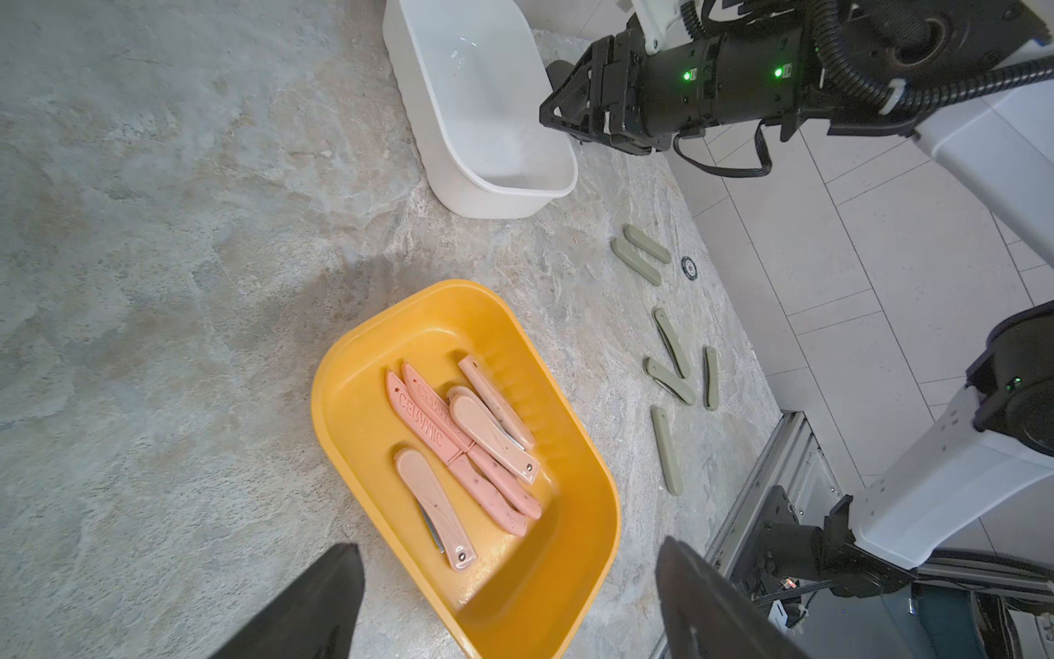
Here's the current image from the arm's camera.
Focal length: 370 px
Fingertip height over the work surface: 20 centimeters
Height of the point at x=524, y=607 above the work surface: 2 centimeters
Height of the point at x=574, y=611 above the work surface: 6 centimeters
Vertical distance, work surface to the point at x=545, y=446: 2 centimeters
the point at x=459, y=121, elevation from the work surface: 0 centimeters
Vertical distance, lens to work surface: 29 centimeters
